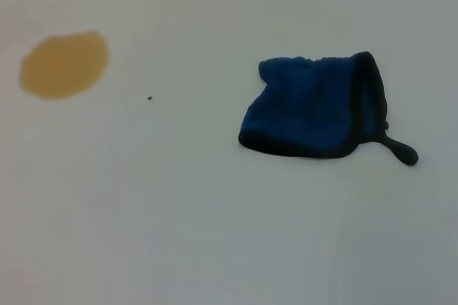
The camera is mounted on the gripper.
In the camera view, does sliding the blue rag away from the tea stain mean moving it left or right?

right

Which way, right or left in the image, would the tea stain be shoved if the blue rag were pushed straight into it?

left

